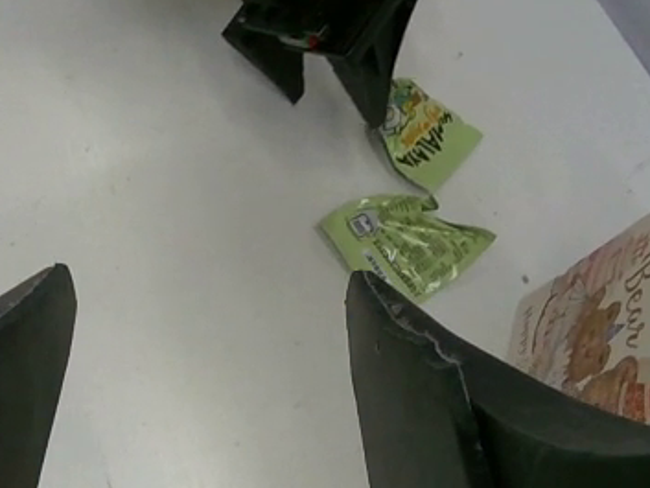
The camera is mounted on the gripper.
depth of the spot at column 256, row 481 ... 0.448 meters
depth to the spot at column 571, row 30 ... 0.682 meters
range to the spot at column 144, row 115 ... 0.536 meters
